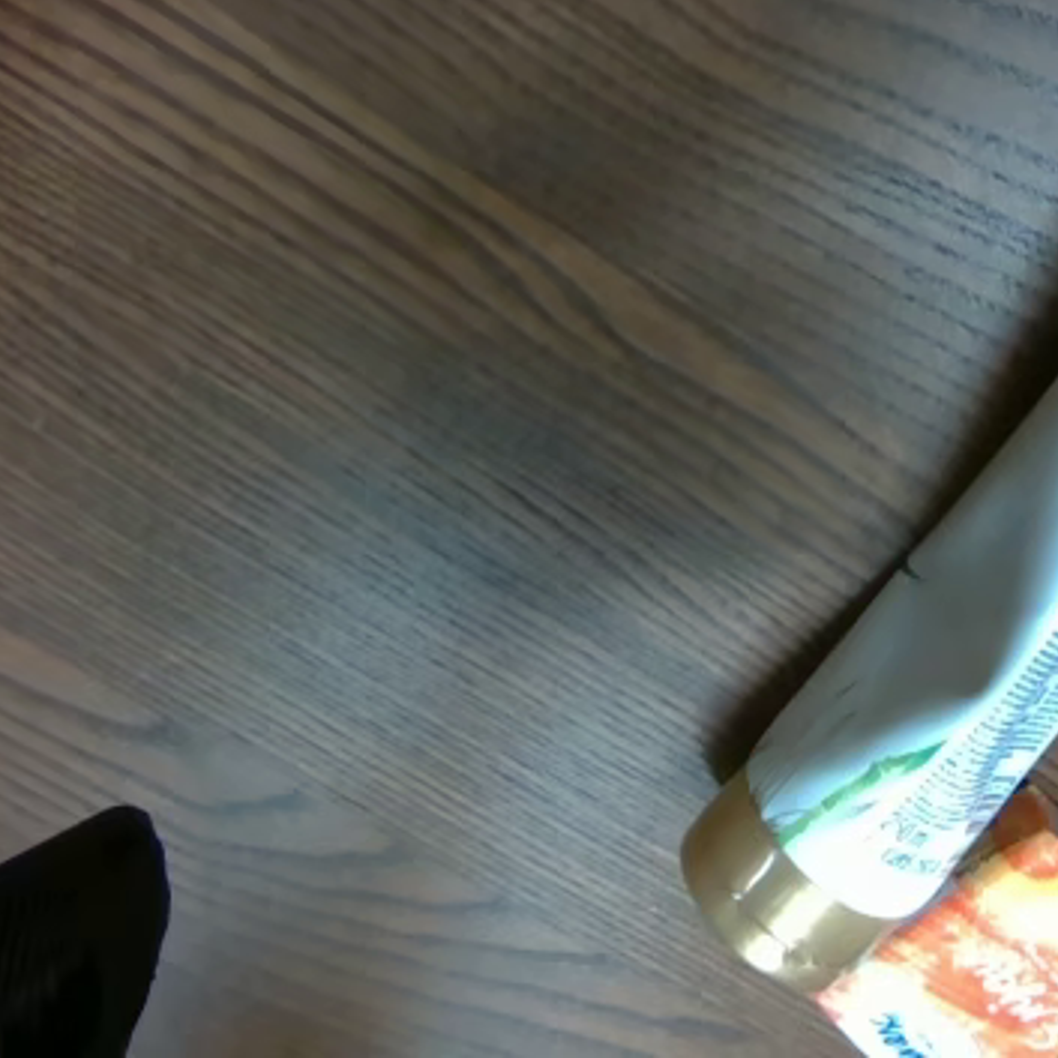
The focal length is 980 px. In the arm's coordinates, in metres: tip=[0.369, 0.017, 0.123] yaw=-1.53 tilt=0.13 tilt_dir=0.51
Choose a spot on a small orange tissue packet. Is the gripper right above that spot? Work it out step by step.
Small orange tissue packet: pixel (1029, 963)
Where the gripper would land: (690, 479)
Gap right in the image: about 0.082 m
Gap up in the image: about -0.107 m
Image right, in the arm's axes = (cos(yaw), sin(yaw)) = (cos(-1.53), sin(-1.53)) = (0.041, -0.999)
Image up, in the arm's axes = (-sin(yaw), cos(yaw)) = (0.999, 0.041)
Move = gap right * image right + gap up * image up = 0.082 * (0.041, -0.999) + (-0.107) * (0.999, 0.041) = (-0.104, -0.086) m
New position = tip + move = (0.369, 0.017) + (-0.104, -0.086) = (0.265, -0.069) m
Distance to move = sqrt((-0.104)^2 + (-0.086)^2) = 0.135 m
Lined up (within 0.02 m)? 0.135 >= 0.02, so no
